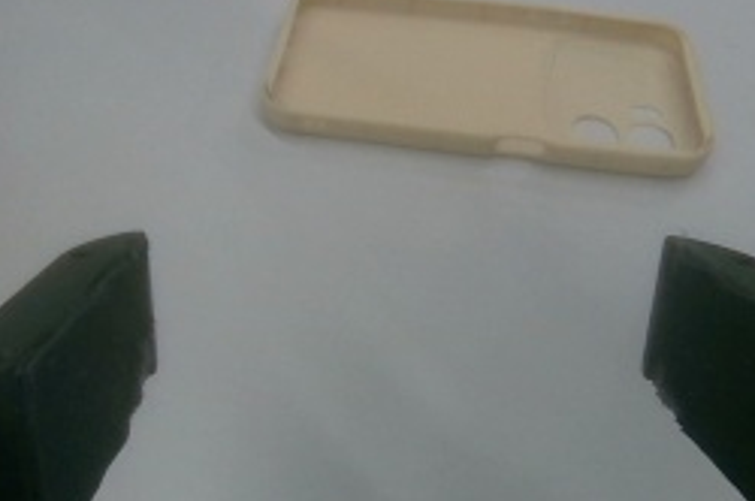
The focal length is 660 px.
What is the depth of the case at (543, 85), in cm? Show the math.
Real size ~ 16.6 cm
Endpoints: (276, 52), (704, 105)
Apparent size = sqrt((704 - 276)**2 + (105 - 52)**2) = 431 px
Depth = focal length * real size / apparent size = 660 * 16.6 / 431 = 25.4 cm
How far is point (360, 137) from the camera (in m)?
0.244
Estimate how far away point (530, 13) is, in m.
0.282
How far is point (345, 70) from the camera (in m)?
0.265
